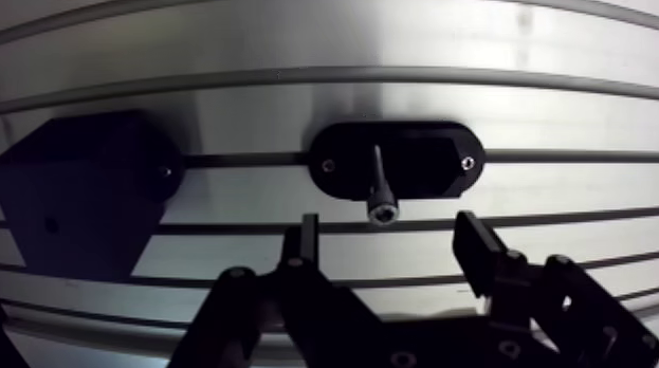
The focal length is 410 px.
depth reading for the bolt seen at 377,183 (mm):
203
depth at the surface at 40,262 (mm):
190
estimated depth of the surface at 68,63 (mm):
205
the surface at 478,10 camera distance (mm):
197
the surface at 198,63 range from camera (mm):
210
